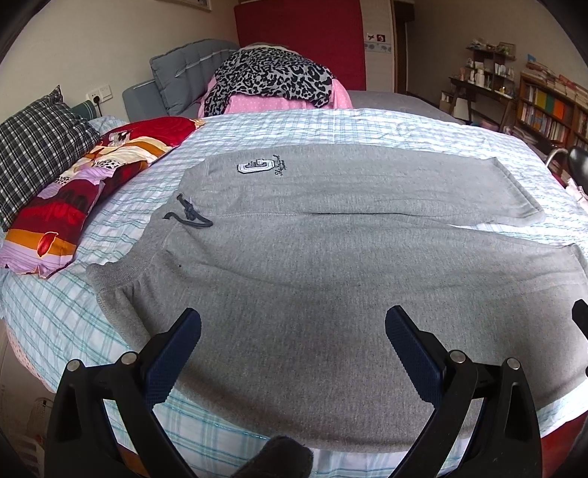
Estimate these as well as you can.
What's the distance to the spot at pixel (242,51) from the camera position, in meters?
1.127 m
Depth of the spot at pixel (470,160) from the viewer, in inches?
16.5 in
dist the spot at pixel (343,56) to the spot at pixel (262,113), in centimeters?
297.4 cm
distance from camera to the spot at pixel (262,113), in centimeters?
65.5 cm
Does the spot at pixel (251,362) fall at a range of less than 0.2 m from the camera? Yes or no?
Yes
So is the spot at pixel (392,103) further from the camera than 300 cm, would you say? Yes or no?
No
